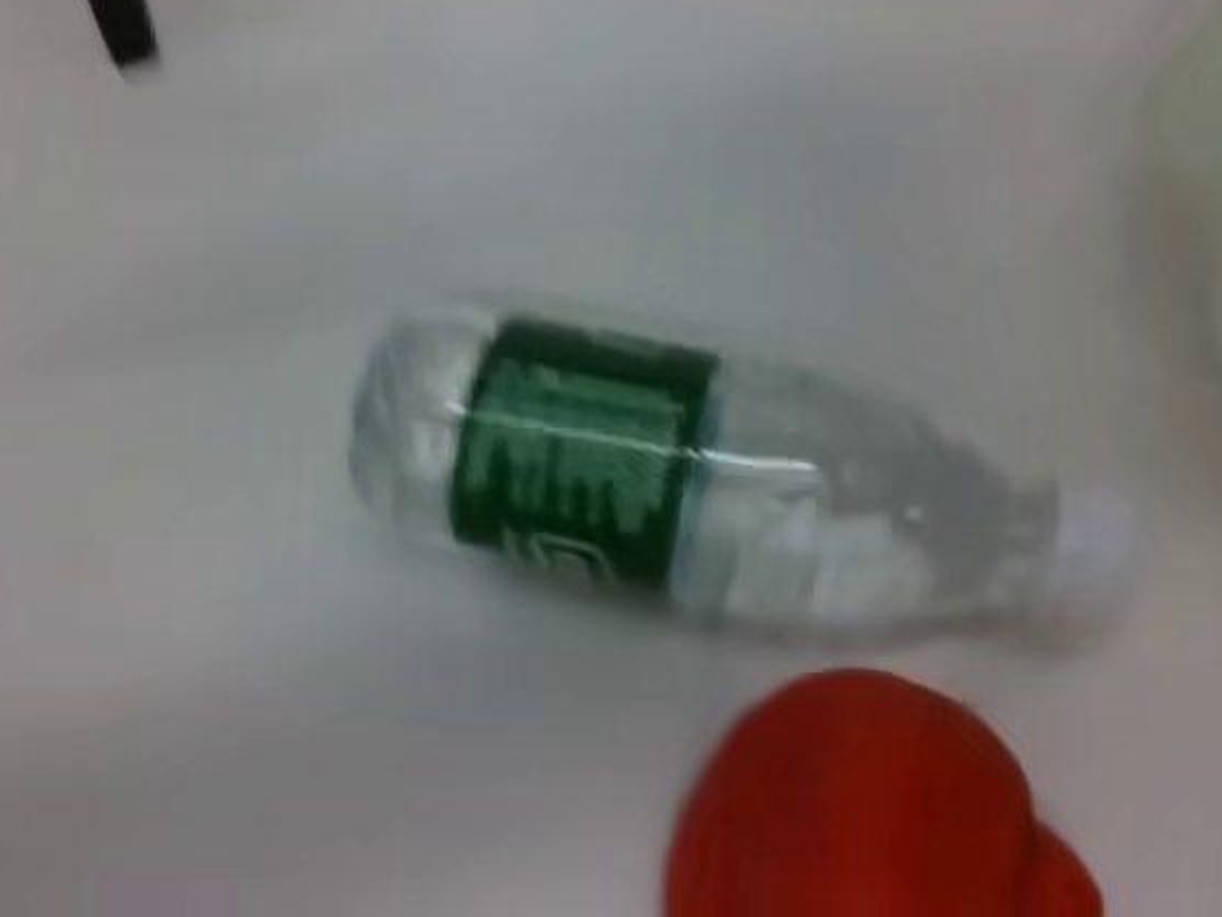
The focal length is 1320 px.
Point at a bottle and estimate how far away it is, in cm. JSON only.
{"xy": [740, 490], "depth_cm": 30.1}
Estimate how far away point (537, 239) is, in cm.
40.5
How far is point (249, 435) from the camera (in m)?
0.38
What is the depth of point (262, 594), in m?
0.35
